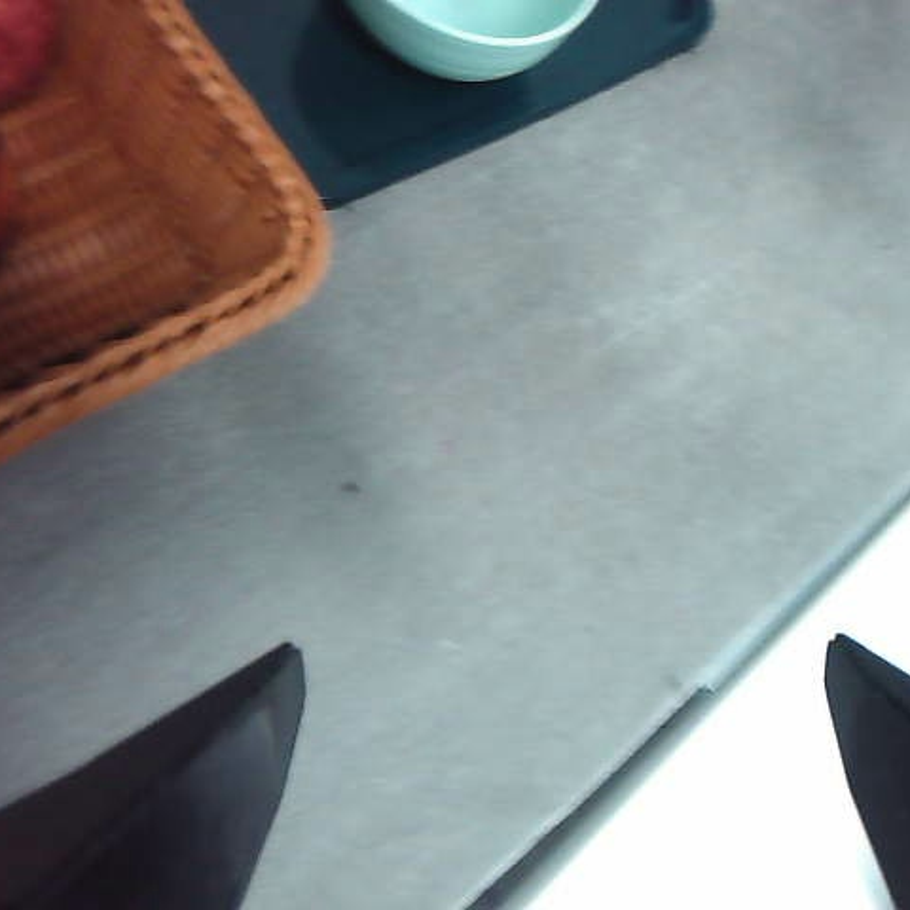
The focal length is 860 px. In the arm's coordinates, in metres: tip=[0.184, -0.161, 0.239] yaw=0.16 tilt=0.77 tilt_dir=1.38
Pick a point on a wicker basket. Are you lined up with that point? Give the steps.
Wicker basket: at (171, 222)
Where the gripper would land if lowered vertically: (382, 734)
Error right in the image: about -0.095 m
Error up in the image: about 0.183 m
Image right, in the arm's axes = (cos(yaw), sin(yaw)) = (cos(0.16), sin(0.16)) = (0.987, 0.159)
Image up, in the arm's axes = (-sin(yaw), cos(yaw)) = (-0.159, 0.987)
Move = error right * image right + error up * image up = -0.095 * (0.987, 0.159) + 0.183 * (-0.159, 0.987) = (-0.123, 0.166) m
Target = tip + move = (0.184, -0.161) + (-0.123, 0.166) = (0.061, 0.005) m
Length of the move = sqrt((-0.123)^2 + 0.166^2) = 0.207 m
Lined up (within 0.02 m)? 0.207 >= 0.02, so no
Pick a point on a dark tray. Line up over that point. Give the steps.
Dark tray: at (361, 118)
Where the gripper would land if lowered vertically: (382, 734)
Error right in the image: about -0.029 m
Error up in the image: about 0.257 m
Image right, in the arm's axes = (cos(yaw), sin(yaw)) = (cos(0.16), sin(0.16)) = (0.987, 0.159)
Image up, in the arm's axes = (-sin(yaw), cos(yaw)) = (-0.159, 0.987)
Move = error right * image right + error up * image up = -0.029 * (0.987, 0.159) + 0.257 * (-0.159, 0.987) = (-0.069, 0.249) m
Target = tip + move = (0.184, -0.161) + (-0.069, 0.249) = (0.115, 0.088) m
Length of the move = sqrt((-0.069)^2 + 0.249^2) = 0.258 m
Lined up to begin with (within 0.02 m)? 0.258 >= 0.02, so no
